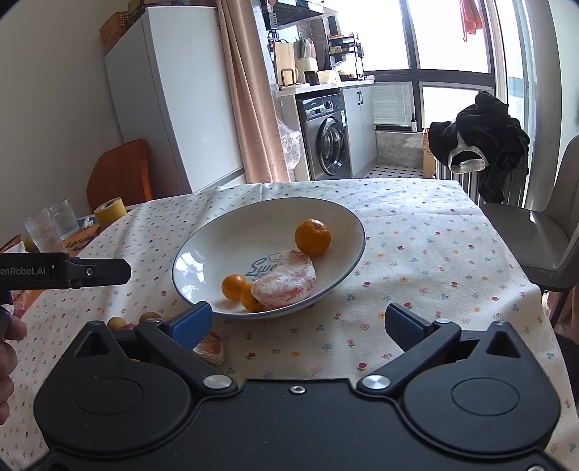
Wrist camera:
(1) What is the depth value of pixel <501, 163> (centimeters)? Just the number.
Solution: 79.7
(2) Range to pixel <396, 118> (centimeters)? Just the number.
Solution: 250.7
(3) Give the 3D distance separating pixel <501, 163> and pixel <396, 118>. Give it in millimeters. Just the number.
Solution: 1985
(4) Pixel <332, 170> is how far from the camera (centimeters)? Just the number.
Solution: 196.4
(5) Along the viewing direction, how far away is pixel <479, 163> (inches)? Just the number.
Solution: 34.3
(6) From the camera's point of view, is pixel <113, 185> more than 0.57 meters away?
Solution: yes
